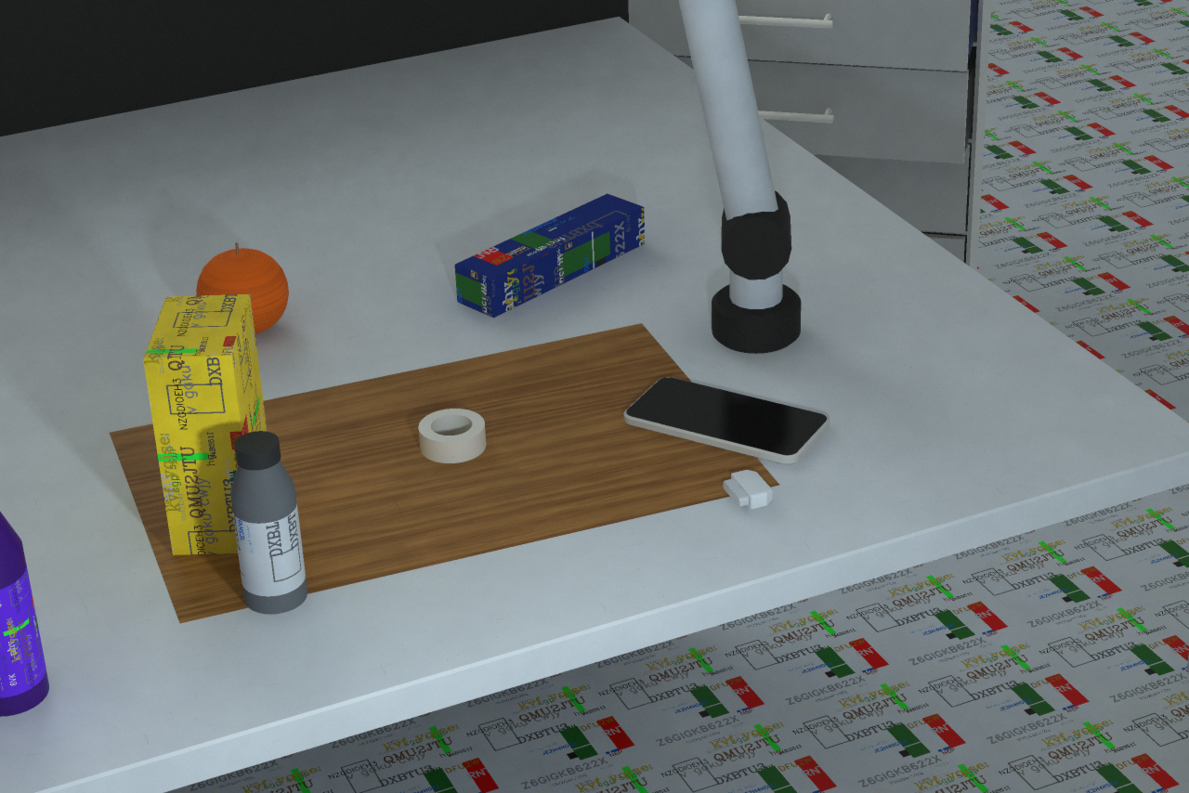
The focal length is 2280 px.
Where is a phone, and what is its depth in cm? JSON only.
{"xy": [727, 420], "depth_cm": 176.9}
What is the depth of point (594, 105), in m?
2.36
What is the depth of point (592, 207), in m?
2.05
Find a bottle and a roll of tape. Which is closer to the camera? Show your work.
Bottle: at (267, 526), depth ≈ 154.1 cm
Roll of tape: at (452, 435), depth ≈ 174.2 cm
Depths: 154.1 < 174.2
Answer: bottle
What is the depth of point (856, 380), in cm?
183.5
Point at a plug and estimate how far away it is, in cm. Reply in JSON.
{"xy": [748, 489], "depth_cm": 167.1}
